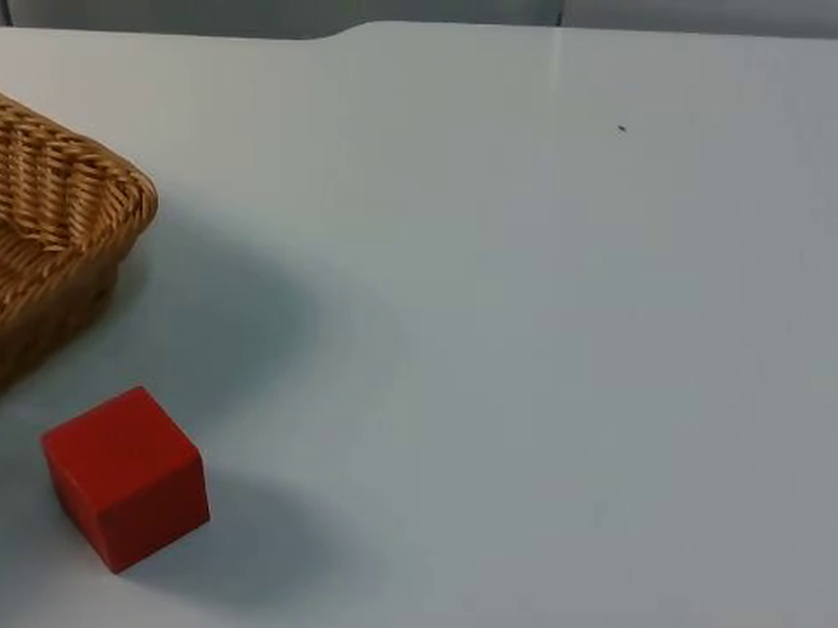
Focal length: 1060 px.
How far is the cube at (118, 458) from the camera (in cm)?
45.3
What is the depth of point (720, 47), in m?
0.709
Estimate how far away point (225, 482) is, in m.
0.481
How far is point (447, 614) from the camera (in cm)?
43.6
